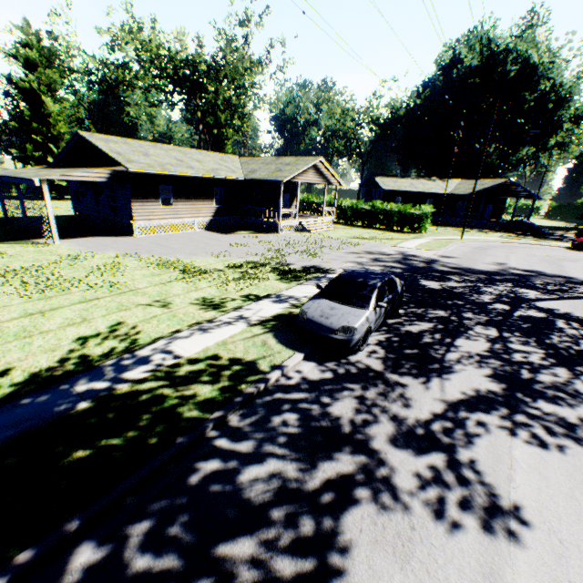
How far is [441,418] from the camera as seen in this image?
5750 mm

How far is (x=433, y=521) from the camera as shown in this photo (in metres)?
3.93

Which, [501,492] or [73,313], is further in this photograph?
[73,313]

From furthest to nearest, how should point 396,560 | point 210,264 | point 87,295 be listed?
point 210,264 → point 87,295 → point 396,560

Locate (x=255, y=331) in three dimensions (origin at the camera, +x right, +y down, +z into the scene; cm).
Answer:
(-104, 115, 845)

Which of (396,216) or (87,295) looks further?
(396,216)

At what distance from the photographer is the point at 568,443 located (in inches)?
211

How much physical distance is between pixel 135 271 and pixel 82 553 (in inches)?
457

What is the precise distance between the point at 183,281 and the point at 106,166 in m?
13.9

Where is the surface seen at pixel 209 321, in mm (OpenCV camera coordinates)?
(-2512, 902, 8883)

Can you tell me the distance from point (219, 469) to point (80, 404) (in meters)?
3.00

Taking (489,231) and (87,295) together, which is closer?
(87,295)

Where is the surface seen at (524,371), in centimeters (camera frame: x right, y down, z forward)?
(601, 206, 753)

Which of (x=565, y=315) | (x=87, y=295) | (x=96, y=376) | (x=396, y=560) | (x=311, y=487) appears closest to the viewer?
(x=396, y=560)

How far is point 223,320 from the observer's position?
29.5ft

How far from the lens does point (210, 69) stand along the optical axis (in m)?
43.6

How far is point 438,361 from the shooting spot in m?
7.73

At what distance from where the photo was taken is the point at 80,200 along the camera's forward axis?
24297 millimetres

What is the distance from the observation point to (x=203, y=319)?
8953mm

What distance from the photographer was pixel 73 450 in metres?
4.48

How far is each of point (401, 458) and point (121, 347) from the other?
6.79 metres

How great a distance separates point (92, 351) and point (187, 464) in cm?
440

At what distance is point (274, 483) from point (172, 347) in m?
4.37
